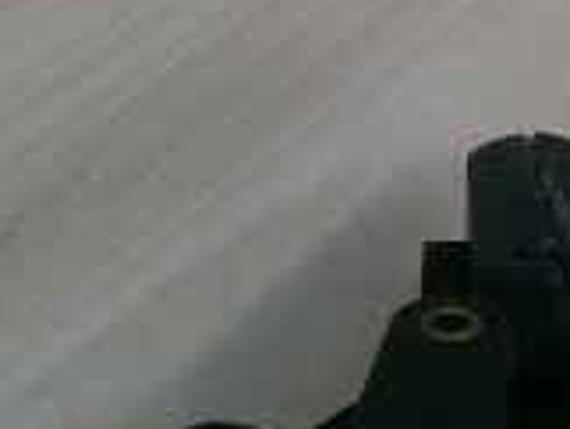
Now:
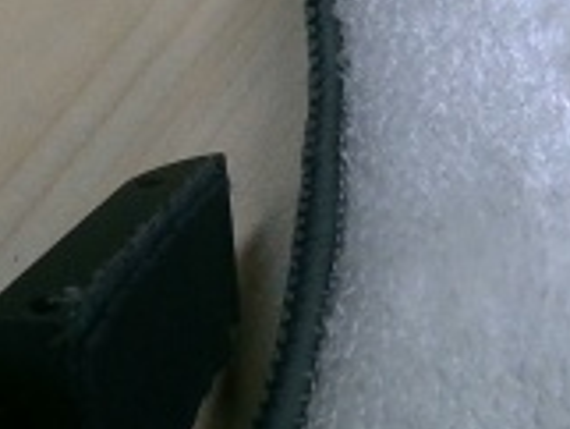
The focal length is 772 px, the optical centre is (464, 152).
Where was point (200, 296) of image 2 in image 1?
on the gripper
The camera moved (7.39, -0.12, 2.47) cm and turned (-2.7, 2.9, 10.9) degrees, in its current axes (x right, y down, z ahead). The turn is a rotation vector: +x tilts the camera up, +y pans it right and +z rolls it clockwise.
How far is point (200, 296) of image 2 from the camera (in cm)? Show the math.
Same point in image 1: it moves with the camera, so can't triangulate
Estimated depth ≈ 8.0 cm
